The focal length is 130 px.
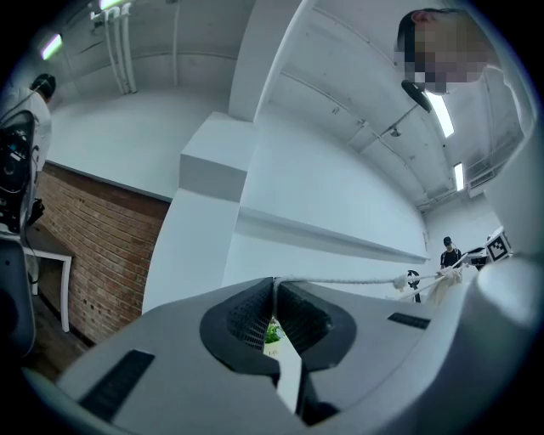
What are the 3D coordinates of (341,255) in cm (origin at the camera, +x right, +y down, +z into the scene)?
(73.1, 41.7, 121.4)

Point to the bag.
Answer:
[438,285]

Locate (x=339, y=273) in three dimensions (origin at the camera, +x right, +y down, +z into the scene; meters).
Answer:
(0.683, 0.578, 1.135)

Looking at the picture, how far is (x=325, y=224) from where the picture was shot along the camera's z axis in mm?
1060

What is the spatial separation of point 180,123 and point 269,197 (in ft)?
3.658

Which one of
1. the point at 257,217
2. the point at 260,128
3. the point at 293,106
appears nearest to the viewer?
the point at 257,217

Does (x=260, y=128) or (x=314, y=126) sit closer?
(x=260, y=128)

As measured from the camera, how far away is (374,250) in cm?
145.0

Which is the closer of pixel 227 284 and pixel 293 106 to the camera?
pixel 227 284

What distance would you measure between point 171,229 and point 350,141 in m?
2.481

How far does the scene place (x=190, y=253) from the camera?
0.618m

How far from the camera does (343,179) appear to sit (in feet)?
4.560

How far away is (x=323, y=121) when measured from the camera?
1583 millimetres

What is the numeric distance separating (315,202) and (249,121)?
2.907ft

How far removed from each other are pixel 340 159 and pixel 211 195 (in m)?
1.644

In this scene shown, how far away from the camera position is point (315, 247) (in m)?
1.133

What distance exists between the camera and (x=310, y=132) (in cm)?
150.3

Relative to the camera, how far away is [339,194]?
1.261 meters
